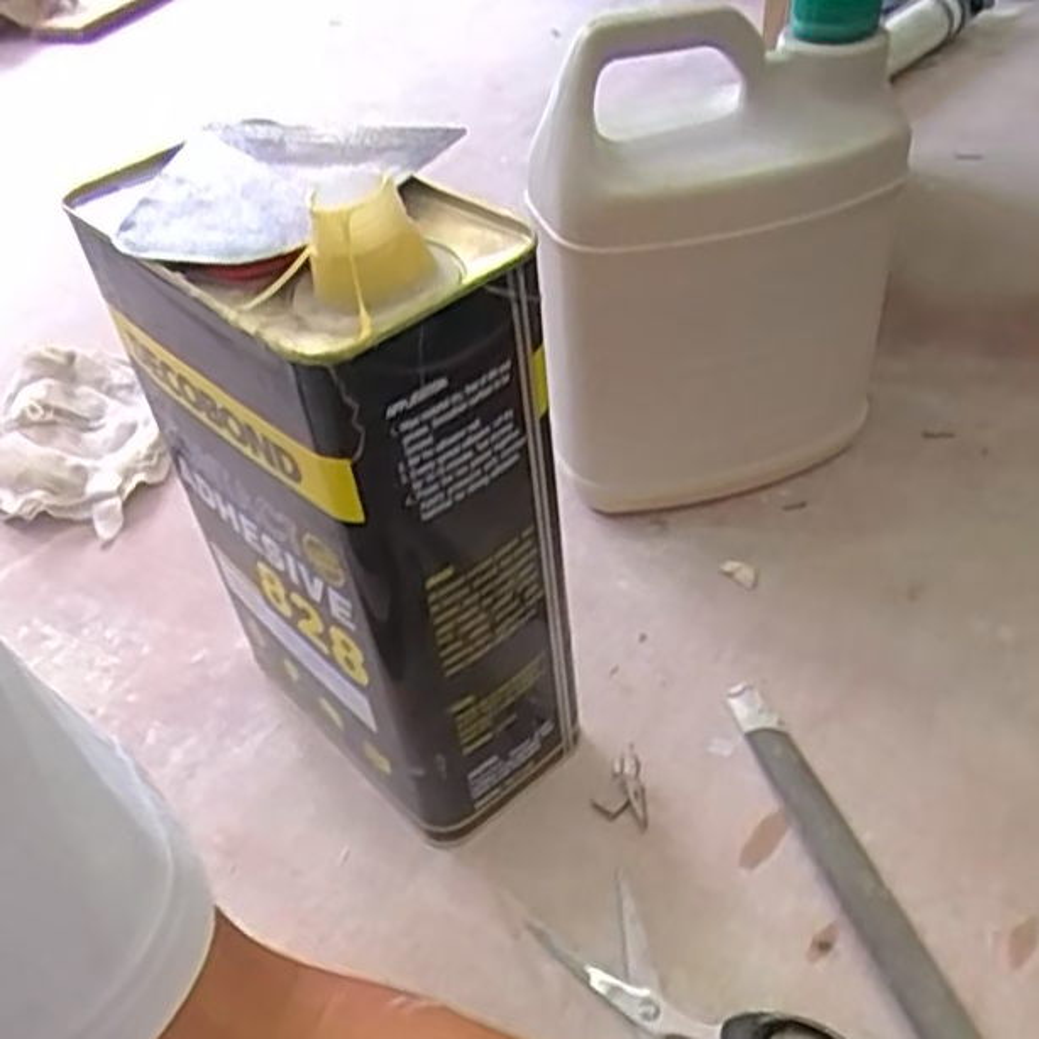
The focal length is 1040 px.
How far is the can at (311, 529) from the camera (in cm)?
41.1
